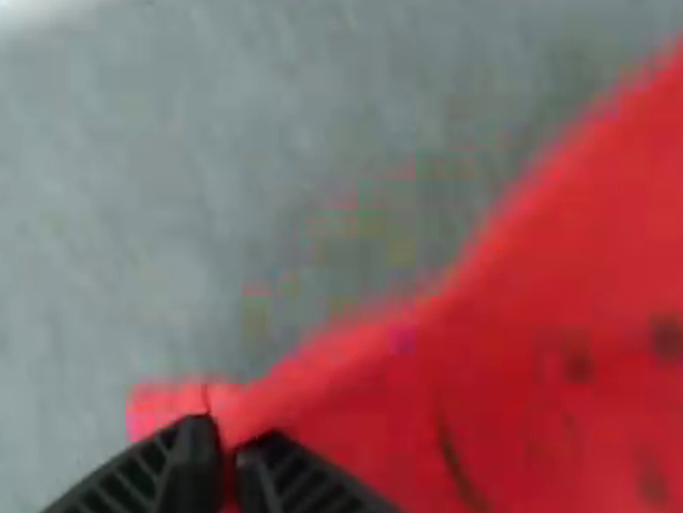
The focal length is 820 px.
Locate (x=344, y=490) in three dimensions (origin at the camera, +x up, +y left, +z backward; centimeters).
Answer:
(-3.2, 0.0, -11.0)

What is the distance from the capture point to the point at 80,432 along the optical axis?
0.259 meters

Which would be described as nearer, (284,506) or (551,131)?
(284,506)

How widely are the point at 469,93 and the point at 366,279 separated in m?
0.079

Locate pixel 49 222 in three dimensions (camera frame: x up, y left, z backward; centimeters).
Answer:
(1.2, 10.3, -28.5)

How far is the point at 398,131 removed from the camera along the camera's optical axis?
0.972 feet

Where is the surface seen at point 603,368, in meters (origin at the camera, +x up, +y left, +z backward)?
(-0.034, -0.079, -0.254)

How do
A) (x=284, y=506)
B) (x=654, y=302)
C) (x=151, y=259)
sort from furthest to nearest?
(x=151, y=259) → (x=654, y=302) → (x=284, y=506)

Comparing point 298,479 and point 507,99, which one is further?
point 507,99

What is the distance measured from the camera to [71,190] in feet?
0.948

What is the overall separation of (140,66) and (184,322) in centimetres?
10.2

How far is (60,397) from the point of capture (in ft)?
0.864

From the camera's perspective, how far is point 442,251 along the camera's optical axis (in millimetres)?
280

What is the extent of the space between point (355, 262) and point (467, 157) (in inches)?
2.17

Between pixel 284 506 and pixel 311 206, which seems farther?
pixel 311 206

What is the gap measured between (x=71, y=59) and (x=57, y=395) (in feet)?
0.424

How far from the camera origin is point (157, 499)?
106 mm

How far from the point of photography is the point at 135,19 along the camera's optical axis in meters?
0.314

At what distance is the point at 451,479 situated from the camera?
238mm

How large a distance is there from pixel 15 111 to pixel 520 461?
215 mm

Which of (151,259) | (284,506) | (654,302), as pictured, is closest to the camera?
(284,506)

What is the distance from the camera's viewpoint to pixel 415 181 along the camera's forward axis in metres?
0.289

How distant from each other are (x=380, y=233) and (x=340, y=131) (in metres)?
0.042
